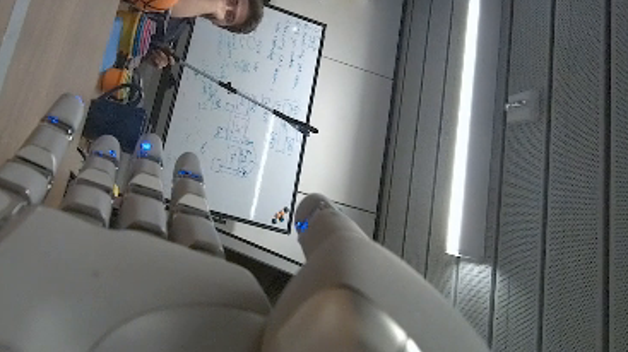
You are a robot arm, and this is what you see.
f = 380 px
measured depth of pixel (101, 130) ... 2 feet.
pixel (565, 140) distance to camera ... 5 feet.
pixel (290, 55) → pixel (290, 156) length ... 2 feet.
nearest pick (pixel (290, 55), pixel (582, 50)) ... Pixel (582, 50).
